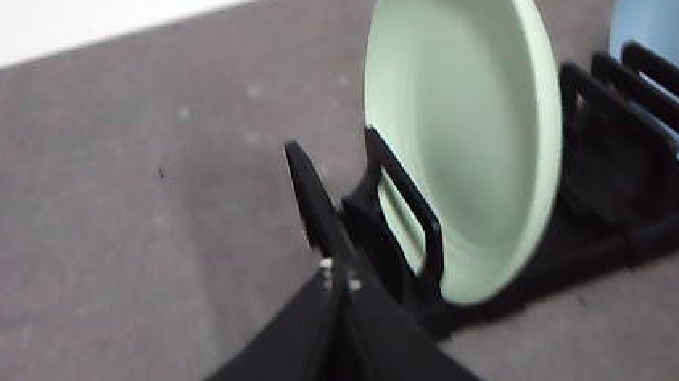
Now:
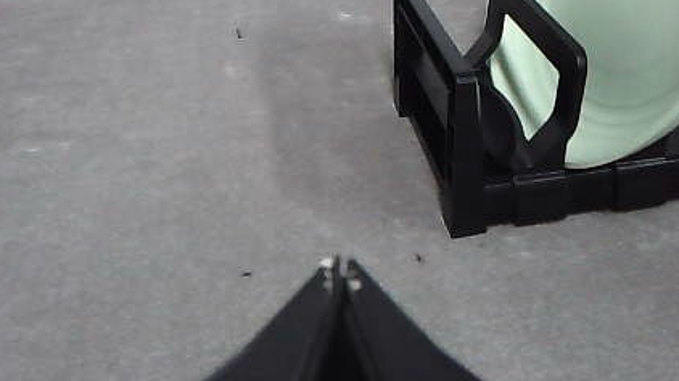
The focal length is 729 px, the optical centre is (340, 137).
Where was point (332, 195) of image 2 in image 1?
hidden
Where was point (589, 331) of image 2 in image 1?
out of view
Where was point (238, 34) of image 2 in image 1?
[161, 174]
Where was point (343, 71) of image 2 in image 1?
[258, 204]
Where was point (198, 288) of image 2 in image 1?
out of view
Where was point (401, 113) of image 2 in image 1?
[311, 245]
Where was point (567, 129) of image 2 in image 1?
[437, 276]
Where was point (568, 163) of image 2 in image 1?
[445, 300]
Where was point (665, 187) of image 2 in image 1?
[524, 298]
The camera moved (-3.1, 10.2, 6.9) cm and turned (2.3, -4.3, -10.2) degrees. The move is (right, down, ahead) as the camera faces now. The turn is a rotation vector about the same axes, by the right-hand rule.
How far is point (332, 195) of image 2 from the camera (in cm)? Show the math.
Same point in image 1: hidden, so can't triangulate
Depth by eye ≈ 35.0 cm
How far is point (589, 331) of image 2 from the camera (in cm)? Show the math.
Same point in image 1: out of view, so can't triangulate
Depth by eye ≈ 27.1 cm
